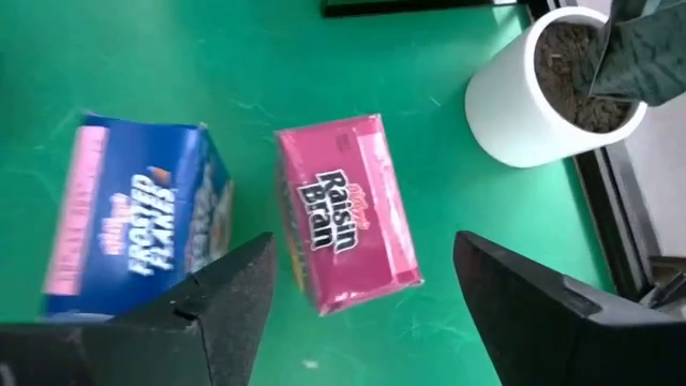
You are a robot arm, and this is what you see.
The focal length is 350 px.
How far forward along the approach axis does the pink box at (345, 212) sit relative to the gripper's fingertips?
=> 1 in
